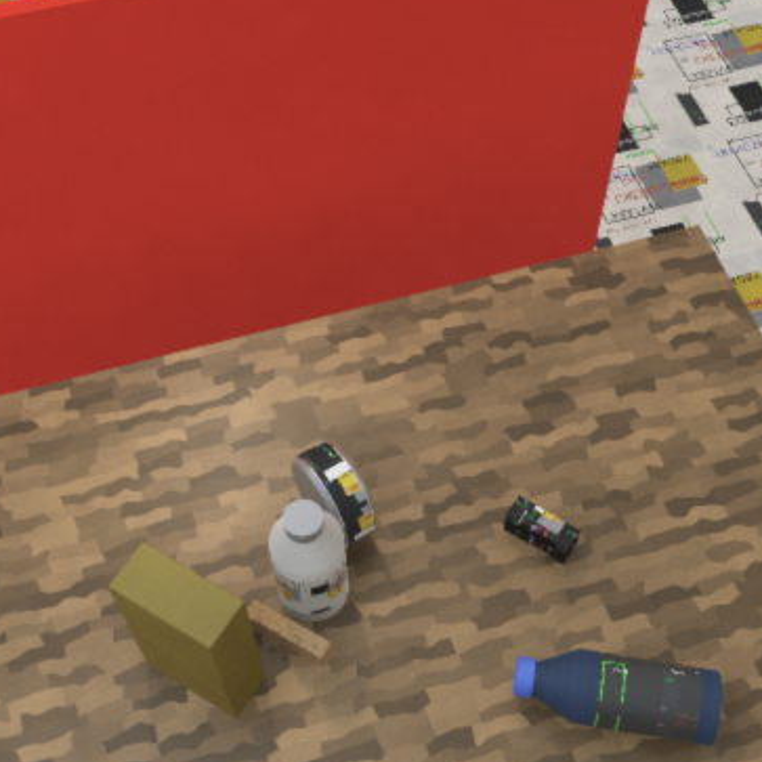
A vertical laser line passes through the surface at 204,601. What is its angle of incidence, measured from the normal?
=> Roughly 0 deg
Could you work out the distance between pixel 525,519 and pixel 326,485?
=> Roughly 17.0 cm
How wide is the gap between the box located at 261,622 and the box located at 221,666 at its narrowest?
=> Roughly 2.8 cm
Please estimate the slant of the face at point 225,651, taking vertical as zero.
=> Roughly 0 deg
